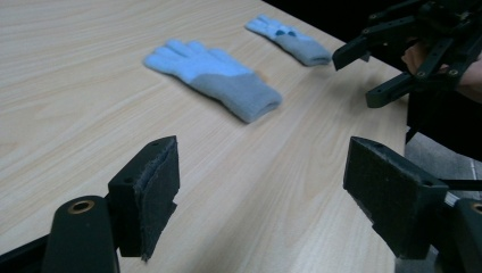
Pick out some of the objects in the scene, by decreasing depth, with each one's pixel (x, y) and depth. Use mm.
1. blue and gray glove: [307, 50], 329 mm
2. blue and gray glove: [213, 73], 235 mm

